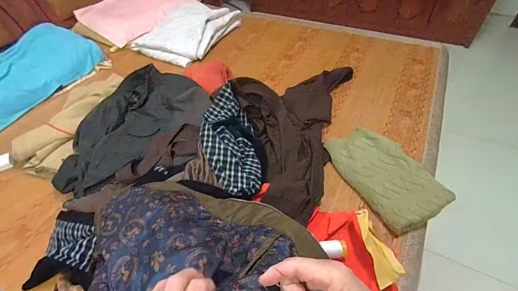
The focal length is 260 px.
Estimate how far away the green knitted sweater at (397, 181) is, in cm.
81.2
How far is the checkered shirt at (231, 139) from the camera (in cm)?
76.4
